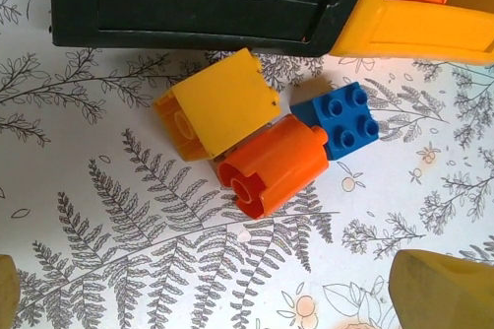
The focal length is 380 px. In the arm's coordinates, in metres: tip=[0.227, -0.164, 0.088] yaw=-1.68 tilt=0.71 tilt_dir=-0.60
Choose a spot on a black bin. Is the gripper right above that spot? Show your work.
Black bin: pixel (193, 11)
Spot straight below the gripper: (135, 237)
Gap right in the image ≈ 0.013 m
Gap up in the image ≈ 0.087 m
Image right, in the arm's axes = (cos(yaw), sin(yaw)) = (cos(-1.68), sin(-1.68)) = (-0.109, -0.994)
Image up, in the arm's axes = (-sin(yaw), cos(yaw)) = (0.994, -0.109)
Move = gap right × image right + gap up × image up = 0.013 × (-0.109, -0.994) + 0.087 × (0.994, -0.109) = (0.085, -0.022) m
New position = tip + move = (0.227, -0.164) + (0.085, -0.022) = (0.312, -0.186) m
Length of the move = √(0.085² + (-0.022)²) = 0.088 m
Lined up (within 0.02 m)? 0.088 ≥ 0.02, so no
